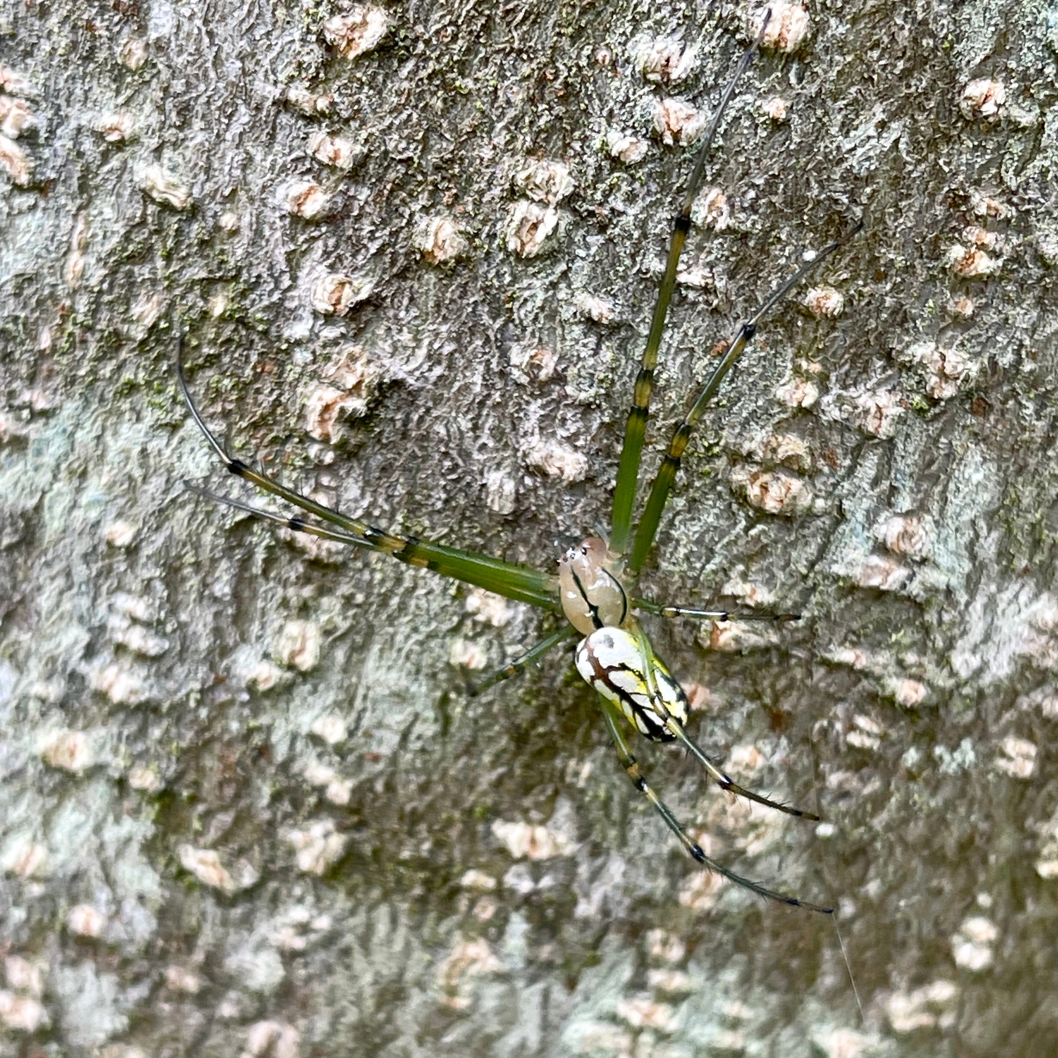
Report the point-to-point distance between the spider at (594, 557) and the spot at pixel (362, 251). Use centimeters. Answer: Roughly 1.3 cm
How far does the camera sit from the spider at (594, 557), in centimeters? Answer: Roughly 4.1 cm
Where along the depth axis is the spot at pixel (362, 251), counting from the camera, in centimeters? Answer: Roughly 3.9 cm
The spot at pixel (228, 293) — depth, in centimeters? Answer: Roughly 3.9 cm
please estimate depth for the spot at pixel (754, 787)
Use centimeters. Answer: Roughly 4.2 cm
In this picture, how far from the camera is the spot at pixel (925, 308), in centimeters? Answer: Roughly 3.8 cm
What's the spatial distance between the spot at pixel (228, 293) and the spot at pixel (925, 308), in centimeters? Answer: Roughly 2.4 cm
